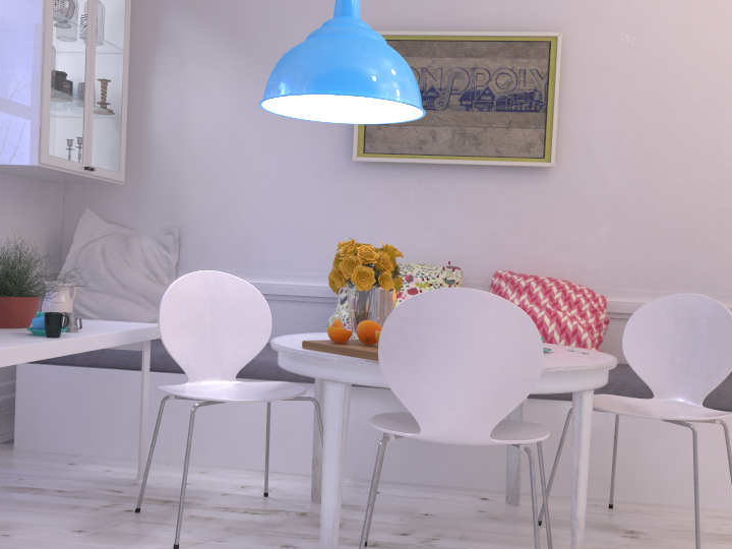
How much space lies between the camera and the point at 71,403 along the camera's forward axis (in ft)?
12.9

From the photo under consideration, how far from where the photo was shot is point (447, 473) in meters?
3.67

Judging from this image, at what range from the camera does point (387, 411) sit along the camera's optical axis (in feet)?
12.2

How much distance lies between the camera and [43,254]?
457cm

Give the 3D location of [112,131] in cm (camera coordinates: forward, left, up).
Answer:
(439, 123, 69)

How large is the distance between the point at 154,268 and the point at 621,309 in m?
2.31

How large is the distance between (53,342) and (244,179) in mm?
2042

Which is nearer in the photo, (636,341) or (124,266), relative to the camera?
(636,341)

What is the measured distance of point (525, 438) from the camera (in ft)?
7.95

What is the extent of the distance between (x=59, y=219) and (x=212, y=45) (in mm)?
1200

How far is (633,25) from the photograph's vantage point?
14.0 feet

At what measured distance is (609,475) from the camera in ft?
11.7

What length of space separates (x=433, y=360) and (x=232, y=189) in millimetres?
2492

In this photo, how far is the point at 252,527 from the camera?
2.98 m

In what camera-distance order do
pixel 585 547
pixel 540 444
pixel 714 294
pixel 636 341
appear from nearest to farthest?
1. pixel 540 444
2. pixel 585 547
3. pixel 636 341
4. pixel 714 294

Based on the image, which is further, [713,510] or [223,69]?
[223,69]

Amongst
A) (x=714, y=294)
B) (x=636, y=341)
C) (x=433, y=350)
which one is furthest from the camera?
(x=714, y=294)

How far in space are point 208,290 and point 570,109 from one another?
2.05m

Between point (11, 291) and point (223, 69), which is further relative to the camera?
point (223, 69)

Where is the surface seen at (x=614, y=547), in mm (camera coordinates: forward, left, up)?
(2936, -819, -899)

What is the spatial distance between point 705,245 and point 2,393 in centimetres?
337

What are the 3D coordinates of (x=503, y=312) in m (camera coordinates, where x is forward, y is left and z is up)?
(2.32, -0.35, -0.10)

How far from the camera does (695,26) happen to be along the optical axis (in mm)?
4217
